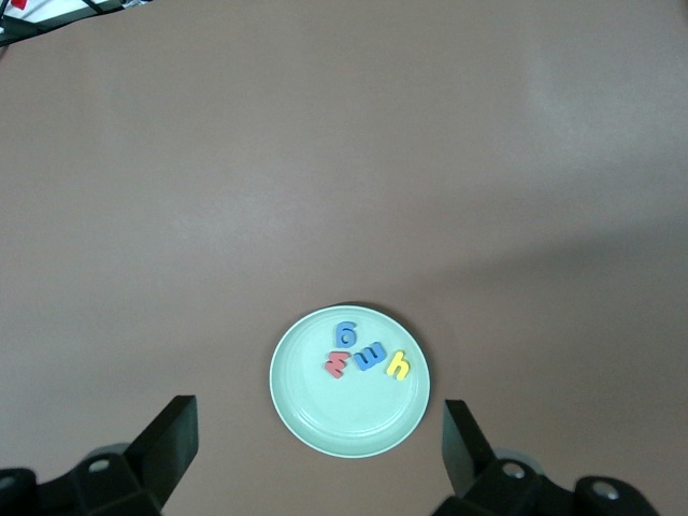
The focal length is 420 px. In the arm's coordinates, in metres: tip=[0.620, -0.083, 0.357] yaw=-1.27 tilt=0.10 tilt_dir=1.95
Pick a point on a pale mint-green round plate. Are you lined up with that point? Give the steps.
Pale mint-green round plate: pixel (357, 414)
Going straight down, the gripper lands at: (368, 283)
Gap right in the image ≈ -0.017 m
Gap up in the image ≈ -0.173 m
Image right, in the arm's axes = (cos(yaw), sin(yaw)) = (cos(-1.27), sin(-1.27)) = (0.296, -0.955)
Image up, in the arm's axes = (-sin(yaw), cos(yaw)) = (0.955, 0.296)
Move = gap right * image right + gap up * image up = -0.017 * (0.296, -0.955) + (-0.173) * (0.955, 0.296) = (-0.170, -0.035) m
Target = tip + move = (0.620, -0.083) + (-0.170, -0.035) = (0.450, -0.118) m
Length of the move = sqrt((-0.170)^2 + (-0.035)^2) = 0.174 m
Lined up (within 0.02 m)? 0.174 >= 0.02, so no
